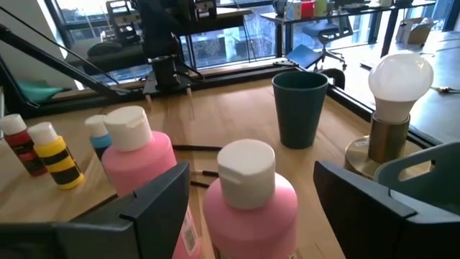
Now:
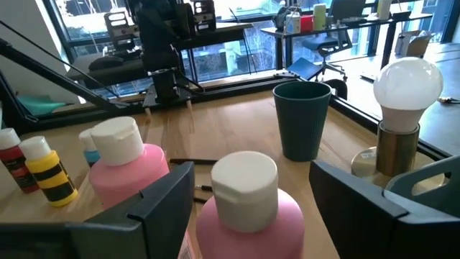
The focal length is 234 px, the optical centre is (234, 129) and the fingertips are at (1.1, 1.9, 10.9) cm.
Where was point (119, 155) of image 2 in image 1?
[130, 142]
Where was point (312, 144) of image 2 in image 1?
[308, 132]
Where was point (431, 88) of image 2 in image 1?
[422, 81]
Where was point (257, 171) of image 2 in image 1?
[257, 157]
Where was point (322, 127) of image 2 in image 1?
[318, 117]
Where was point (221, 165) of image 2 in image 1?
[225, 152]
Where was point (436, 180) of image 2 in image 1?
[423, 167]
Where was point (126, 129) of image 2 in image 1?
[137, 117]
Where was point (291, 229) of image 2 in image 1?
[285, 206]
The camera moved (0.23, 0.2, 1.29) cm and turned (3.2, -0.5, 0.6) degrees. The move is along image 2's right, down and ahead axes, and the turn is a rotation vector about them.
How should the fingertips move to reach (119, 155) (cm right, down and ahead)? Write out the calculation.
Same point in image 1: (130, 142)
Lens distortion: small
Corrected for the turn = (130, 142) rotated by (-3.2, 0.5, -0.6) degrees = (132, 156)
Parallax in x = 132 − 119 = 13 px
Pixels from centre = 132 − 234 = -102 px
Depth = (focal length × move right − pixels from centre × move ahead) / parallax = (234 × 0.23 − (-102) × 1.29) / 13 = (53.82 − (-131.58)) / 13 = 185.4 / 13 = 14.3 cm
Right of the camera = (x − centre x) × depth / focal length = (119 − 234) × 14.3 / 234 = -7.0 cm
Down from the camera = (y − centre y) × depth / focal length = (155 − 129) × 14.3 / 234 = 1.6 cm
From the fingertips = (right, down, depth) − fingertips = (-7.0, 1.6, 14.3) − (1.1, 1.9, 10.9) = (-8.1, -0.3, 3.4) cm
Between the fingers? no
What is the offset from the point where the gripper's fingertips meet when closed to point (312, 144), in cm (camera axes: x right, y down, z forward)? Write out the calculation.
Same point in image 1: (308, 132)
Lens distortion: small
Corrected for the turn = (308, 132) rotated by (-3.2, 0.5, -0.6) degrees = (311, 144)
Parallax in x = 311 − 312 = -1 px, too small to triangulate
Estimated depth ≈ 34.1 cm
Right of the camera = (x − centre x) × depth / focal length = (312 − 234) × 34.1 / 234 = 11.4 cm
Down from the camera = (y − centre y) × depth / focal length = (144 − 129) × 34.1 / 234 = 2.2 cm
From the fingertips = (right, down, depth) − fingertips = (11.4, 2.2, 34.1) − (1.1, 1.9, 10.9) = (10.3, 0.3, 23.2) cm
Between the fingers? no
